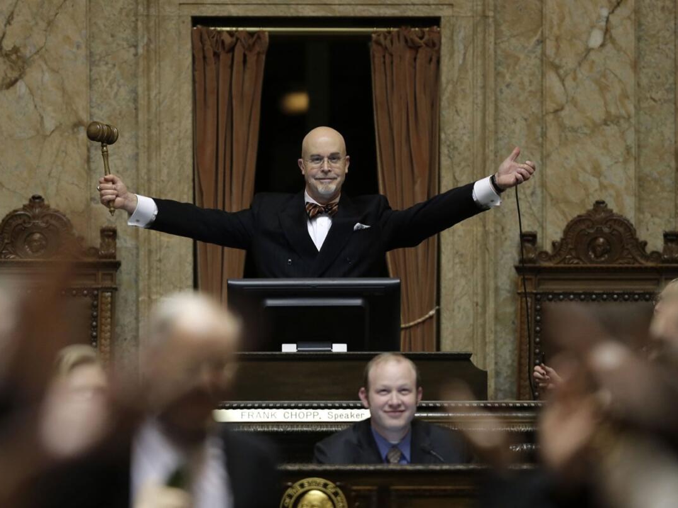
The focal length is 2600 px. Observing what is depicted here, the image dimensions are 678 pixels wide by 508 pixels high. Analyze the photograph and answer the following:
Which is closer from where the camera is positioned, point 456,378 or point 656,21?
point 456,378

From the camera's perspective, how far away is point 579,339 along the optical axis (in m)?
4.48

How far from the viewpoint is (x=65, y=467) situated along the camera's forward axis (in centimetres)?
402

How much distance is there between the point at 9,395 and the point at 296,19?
15.6 metres

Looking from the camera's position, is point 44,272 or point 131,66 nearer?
point 44,272

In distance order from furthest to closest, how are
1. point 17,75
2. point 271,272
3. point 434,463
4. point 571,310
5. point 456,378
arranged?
point 17,75, point 271,272, point 456,378, point 434,463, point 571,310

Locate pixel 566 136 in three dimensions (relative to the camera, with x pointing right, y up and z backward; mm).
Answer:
(1661, 863, -19028)

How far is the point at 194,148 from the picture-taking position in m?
19.1

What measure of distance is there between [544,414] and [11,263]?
1327 cm

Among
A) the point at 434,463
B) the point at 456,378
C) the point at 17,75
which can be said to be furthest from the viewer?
the point at 17,75

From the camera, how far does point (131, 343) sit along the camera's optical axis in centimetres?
1868

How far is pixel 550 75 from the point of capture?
1904 cm

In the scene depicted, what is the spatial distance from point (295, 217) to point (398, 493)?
5532 mm

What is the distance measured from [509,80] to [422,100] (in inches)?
25.9

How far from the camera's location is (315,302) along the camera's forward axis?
1091 centimetres

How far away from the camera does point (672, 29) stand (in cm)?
1917

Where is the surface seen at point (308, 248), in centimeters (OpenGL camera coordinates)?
(-16, 3, -1381)

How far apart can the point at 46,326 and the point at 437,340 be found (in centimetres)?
1544

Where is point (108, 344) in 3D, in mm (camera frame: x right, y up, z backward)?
(-1575, -622, -17771)

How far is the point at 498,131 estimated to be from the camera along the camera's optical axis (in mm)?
19149

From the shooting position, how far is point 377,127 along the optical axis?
759 inches

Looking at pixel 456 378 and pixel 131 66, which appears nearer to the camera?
pixel 456 378

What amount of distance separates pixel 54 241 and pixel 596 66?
611 inches
